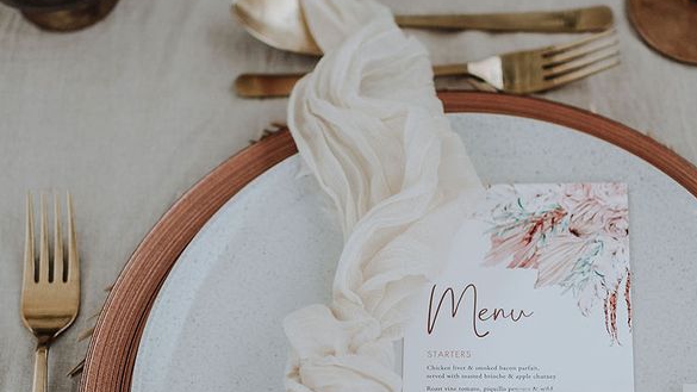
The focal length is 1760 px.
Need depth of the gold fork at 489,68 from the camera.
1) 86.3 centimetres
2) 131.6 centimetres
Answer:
1
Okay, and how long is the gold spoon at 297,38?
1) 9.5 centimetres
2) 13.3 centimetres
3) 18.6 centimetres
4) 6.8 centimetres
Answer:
3
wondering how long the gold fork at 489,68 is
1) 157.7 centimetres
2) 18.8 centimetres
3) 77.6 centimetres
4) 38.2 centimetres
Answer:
2
